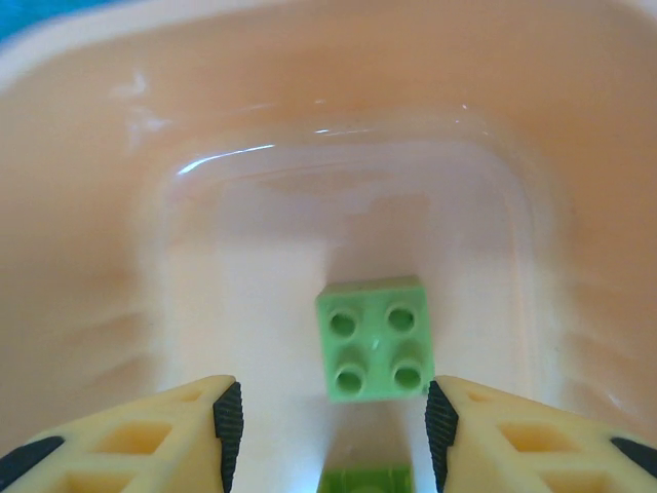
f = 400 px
Someone wants to drag the orange tub located at (x=103, y=226) to the lime green lego located at (x=375, y=337). Do they drag it right or left in the picture? right
Should the orange tub located at (x=103, y=226) go down or up in the frame in order to reach the lime green lego located at (x=375, y=337)? down
Is it true that advancing the gripper 100 millimeters would make its fingertips undershoot the orange tub located at (x=103, y=226)? Return a boolean. false
